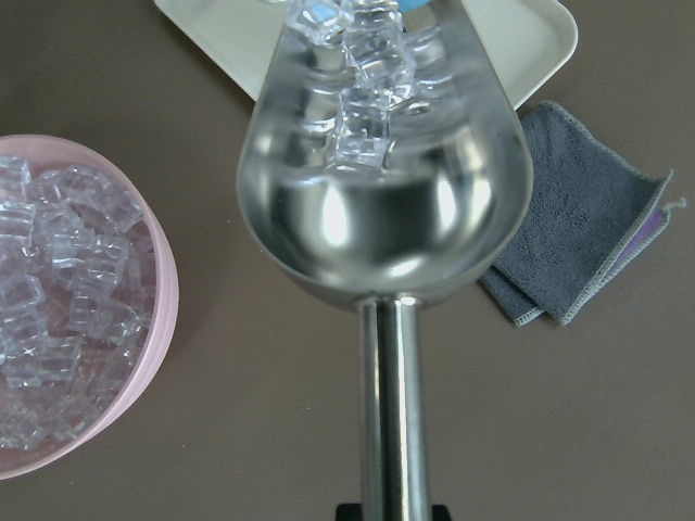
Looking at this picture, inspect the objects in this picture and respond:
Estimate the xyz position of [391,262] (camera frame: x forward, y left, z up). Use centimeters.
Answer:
(12.5, -1.1, -0.1)

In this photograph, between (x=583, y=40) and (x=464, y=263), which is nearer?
(x=464, y=263)

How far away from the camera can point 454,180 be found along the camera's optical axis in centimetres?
13.5

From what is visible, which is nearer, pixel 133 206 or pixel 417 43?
pixel 417 43

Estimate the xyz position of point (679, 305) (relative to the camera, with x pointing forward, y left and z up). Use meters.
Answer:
(0.341, -0.225, -0.032)

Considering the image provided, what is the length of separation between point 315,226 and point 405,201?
0.081ft

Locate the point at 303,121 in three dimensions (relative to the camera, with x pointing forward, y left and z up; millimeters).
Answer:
(147, 13, 40)

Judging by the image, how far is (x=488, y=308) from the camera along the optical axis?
1.158ft

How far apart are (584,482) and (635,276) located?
143mm

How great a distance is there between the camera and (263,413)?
0.352 m

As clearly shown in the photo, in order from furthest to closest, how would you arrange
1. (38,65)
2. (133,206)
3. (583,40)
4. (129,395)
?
(38,65), (583,40), (133,206), (129,395)

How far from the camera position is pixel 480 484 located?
329 mm

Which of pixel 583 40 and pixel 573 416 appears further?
pixel 583 40

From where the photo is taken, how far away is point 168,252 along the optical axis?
306 mm

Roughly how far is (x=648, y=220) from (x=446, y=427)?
0.199m

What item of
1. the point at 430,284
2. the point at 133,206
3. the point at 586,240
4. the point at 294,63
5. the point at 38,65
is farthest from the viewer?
the point at 38,65

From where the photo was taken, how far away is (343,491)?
1.101ft

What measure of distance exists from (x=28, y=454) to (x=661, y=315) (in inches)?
16.34

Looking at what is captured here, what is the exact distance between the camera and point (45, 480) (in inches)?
13.97

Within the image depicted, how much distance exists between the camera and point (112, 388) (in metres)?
0.317

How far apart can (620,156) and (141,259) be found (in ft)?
1.133

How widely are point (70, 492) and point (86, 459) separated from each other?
0.94 inches

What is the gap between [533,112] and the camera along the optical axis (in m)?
0.373
